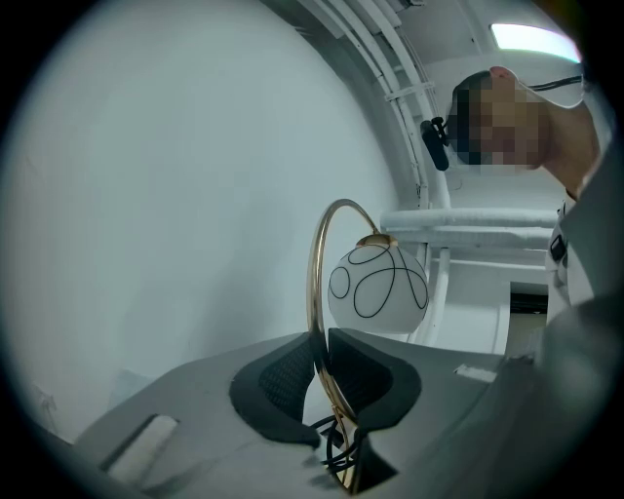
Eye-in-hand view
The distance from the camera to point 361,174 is 92.0 cm.
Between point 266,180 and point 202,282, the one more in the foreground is point 202,282.
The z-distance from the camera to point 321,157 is 65.0 cm.
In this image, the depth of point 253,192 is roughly 44.3 cm.
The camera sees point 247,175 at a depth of 42.2 cm.
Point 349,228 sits 76.4 cm from the camera.
